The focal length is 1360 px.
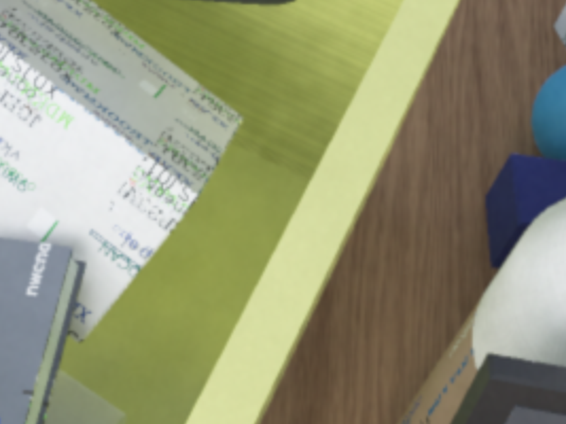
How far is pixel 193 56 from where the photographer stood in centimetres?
58.8

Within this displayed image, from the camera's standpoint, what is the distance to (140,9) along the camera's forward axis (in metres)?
0.578

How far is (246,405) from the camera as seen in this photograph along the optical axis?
31.6cm

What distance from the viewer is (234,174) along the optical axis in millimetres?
617

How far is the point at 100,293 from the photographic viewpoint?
15.70 inches

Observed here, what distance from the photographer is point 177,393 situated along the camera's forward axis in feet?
1.815

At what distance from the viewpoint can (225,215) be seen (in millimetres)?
604

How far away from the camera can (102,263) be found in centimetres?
39.6
